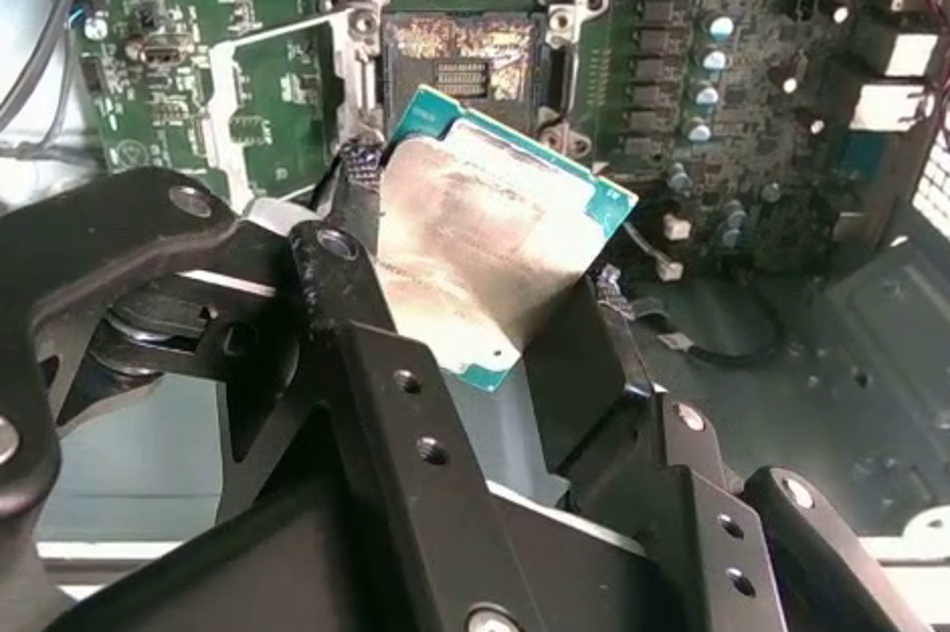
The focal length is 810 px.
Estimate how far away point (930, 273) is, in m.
0.273
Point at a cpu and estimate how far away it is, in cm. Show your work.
Pixel: (504, 233)
Opposite edges: (378, 194), (559, 292)
Size in the image = √((559 - 378)² + (292 - 194)²) = 206 px
Real size ≈ 3.7 cm
Distance from the camera = focal length × real size / size in the image = 810 × 3.7 / 206 = 14.5 cm
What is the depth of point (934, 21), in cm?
26.7
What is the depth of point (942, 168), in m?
0.272
